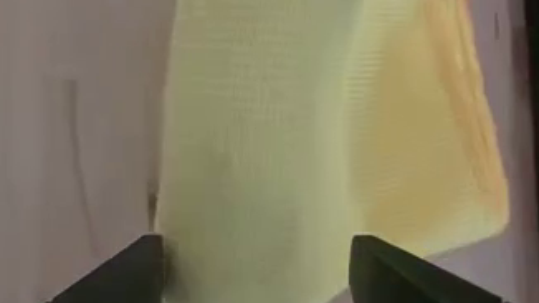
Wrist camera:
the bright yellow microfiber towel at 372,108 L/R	right
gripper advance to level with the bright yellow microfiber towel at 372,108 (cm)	6.6
